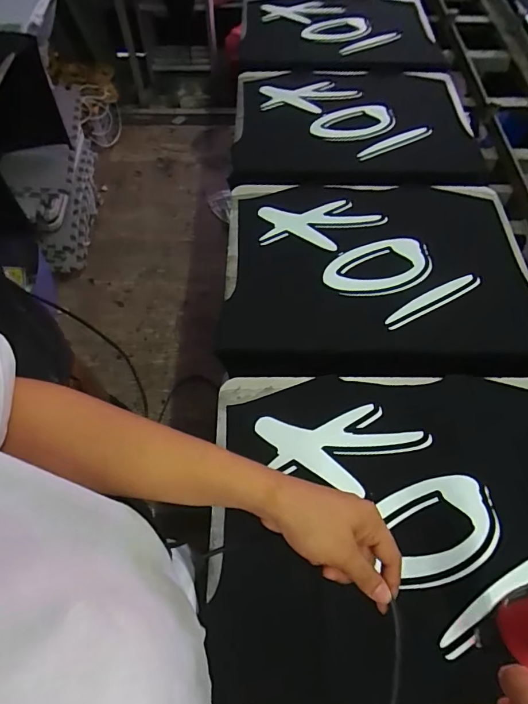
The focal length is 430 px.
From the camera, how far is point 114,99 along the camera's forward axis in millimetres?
2019

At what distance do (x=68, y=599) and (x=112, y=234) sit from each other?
1776 mm

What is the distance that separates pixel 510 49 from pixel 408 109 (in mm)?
490

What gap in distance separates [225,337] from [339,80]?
2.578 ft

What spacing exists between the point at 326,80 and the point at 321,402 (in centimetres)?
86.9

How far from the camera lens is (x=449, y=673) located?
488mm

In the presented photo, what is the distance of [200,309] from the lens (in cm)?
163.5

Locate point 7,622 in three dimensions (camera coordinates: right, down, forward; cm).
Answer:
(-11.5, 12.2, 19.1)

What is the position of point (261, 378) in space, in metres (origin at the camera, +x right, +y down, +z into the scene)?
(-0.003, 0.042, 0.667)

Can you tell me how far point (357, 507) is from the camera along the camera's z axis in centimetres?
36.0

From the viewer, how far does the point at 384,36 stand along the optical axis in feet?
3.829

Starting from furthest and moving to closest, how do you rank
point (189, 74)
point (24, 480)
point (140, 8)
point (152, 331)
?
point (189, 74) > point (140, 8) > point (152, 331) > point (24, 480)

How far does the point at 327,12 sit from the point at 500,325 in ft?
3.535

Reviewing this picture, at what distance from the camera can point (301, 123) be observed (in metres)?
0.981

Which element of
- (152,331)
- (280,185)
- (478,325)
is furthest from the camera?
(152,331)

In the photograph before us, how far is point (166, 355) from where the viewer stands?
5.149ft

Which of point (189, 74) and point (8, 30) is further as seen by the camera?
point (189, 74)

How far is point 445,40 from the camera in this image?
1232mm

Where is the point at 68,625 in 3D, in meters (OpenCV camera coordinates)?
(-0.101, 0.141, 0.220)

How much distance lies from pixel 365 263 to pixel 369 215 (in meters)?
0.120

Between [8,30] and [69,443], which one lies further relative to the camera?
[8,30]

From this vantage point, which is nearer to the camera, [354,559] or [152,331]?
[354,559]

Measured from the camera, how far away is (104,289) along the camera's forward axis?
1674mm
